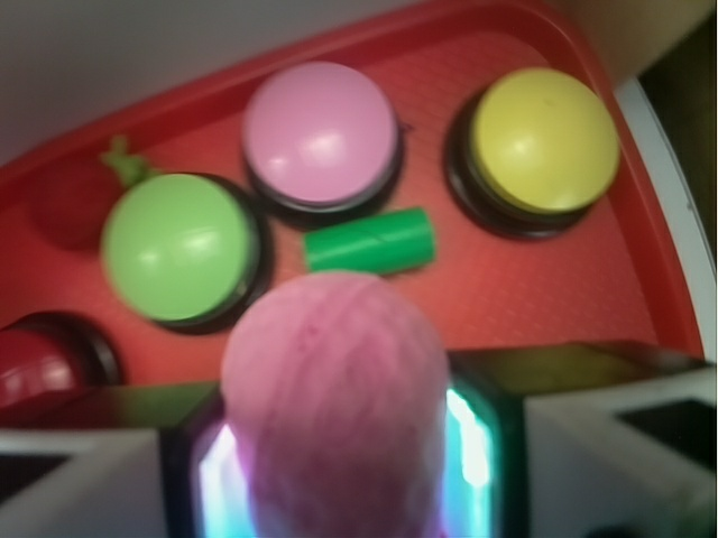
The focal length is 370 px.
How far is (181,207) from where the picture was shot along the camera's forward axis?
0.561 ft

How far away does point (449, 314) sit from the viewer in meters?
0.199

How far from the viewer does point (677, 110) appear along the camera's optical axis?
0.204m

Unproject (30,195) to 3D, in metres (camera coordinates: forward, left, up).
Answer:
(0.178, 0.160, 0.041)

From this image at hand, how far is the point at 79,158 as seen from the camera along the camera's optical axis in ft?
0.595

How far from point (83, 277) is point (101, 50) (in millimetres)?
121

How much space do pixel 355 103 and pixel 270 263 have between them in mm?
89

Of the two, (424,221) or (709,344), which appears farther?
(709,344)

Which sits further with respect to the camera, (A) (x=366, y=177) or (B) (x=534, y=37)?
(B) (x=534, y=37)

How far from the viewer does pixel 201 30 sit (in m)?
0.176

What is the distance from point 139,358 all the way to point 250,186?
4.49 inches

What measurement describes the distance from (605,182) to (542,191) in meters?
0.032

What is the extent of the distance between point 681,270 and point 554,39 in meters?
0.143

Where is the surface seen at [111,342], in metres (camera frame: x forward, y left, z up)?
(0.203, 0.130, -0.039)

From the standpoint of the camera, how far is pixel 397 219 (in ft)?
0.579

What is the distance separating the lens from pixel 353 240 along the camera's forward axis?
0.175 meters

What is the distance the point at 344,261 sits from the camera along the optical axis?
17.5cm

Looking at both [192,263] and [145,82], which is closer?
[192,263]

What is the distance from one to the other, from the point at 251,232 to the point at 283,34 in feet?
0.362

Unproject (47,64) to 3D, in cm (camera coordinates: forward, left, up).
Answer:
(16.1, 14.2, 10.2)

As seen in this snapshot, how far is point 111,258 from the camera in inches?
6.73
